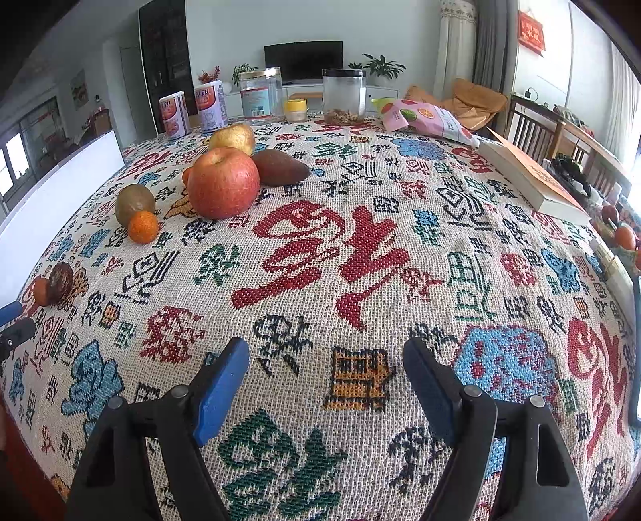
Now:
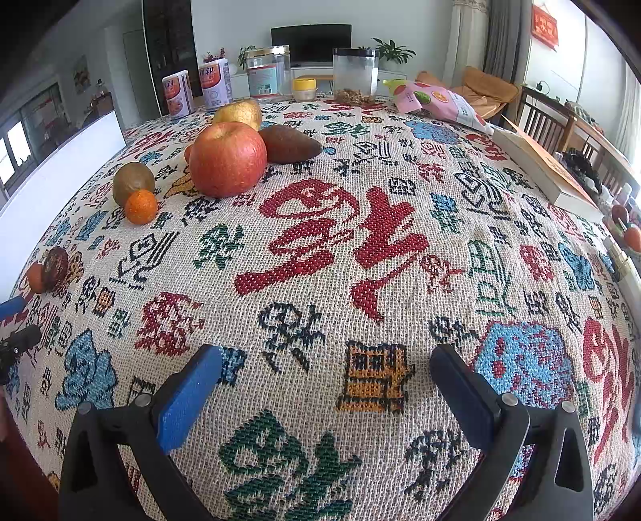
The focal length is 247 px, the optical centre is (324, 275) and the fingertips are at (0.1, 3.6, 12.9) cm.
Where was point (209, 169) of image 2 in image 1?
[206, 193]
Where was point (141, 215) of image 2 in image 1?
[144, 235]
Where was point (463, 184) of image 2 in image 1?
[445, 199]
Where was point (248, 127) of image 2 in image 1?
[242, 153]
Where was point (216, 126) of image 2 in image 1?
[212, 152]
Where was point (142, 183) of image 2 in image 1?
[144, 205]
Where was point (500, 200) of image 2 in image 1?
[481, 211]
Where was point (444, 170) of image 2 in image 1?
[426, 186]
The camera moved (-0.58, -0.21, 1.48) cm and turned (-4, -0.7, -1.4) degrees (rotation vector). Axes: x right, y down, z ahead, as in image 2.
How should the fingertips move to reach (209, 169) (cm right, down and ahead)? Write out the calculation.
In image 1: (206, 193)
Lens distortion: too large to triangulate
Depth ~ 16.0 cm
Right of the camera ~ -8.7 cm
Down from the camera ~ -8.0 cm
Offset = (right, down, depth) - fingertips = (-8.7, -8.0, 16.0) - (0.1, 3.6, 12.9) = (-8.8, -11.6, 3.1) cm
If I closed now, would that point be between the fingertips? no
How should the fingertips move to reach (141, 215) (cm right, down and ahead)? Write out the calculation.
In image 1: (144, 235)
Lens distortion: too large to triangulate
Depth ~ 16.4 cm
Right of the camera ~ -15.6 cm
Down from the camera ~ -5.2 cm
Offset = (right, down, depth) - fingertips = (-15.6, -5.2, 16.4) - (0.1, 3.6, 12.9) = (-15.7, -8.8, 3.5) cm
If I closed now, would that point be between the fingertips? no
